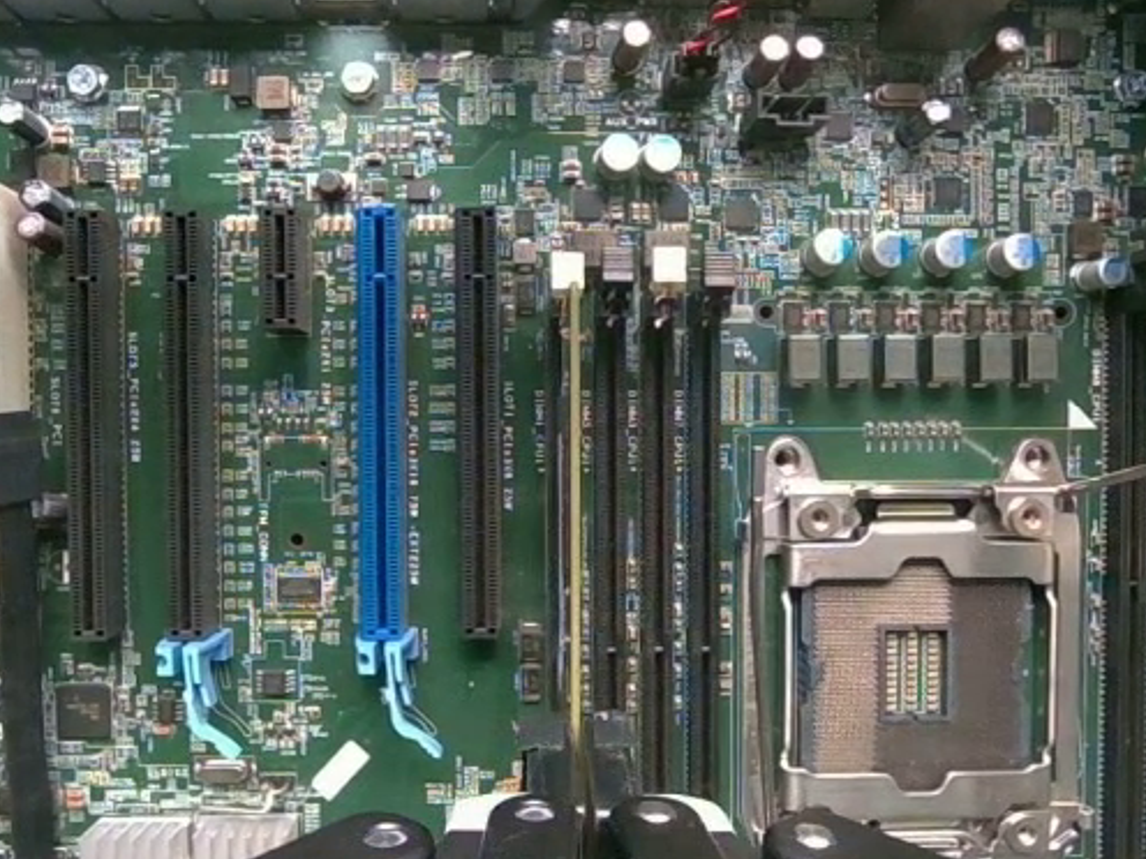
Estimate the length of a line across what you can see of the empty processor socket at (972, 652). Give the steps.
Physical size ≈ 6.9 cm
Edges: (774, 651), (1079, 653)
Size in pixels = √((1079 − 774)² + (653 − 651)²) = 305 px
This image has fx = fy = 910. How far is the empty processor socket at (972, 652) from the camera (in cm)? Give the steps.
Depth = focal length × physical size / size in pixels = 910 × 6.9 / 305 = 20.6 cm
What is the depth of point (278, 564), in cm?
19.9
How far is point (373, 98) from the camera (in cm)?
19.8
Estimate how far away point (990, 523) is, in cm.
19.9
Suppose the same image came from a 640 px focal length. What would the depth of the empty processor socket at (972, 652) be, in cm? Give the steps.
Depth = focal length × physical size / size in pixels = 640 × 6.9 / 305 = 14.5 cm
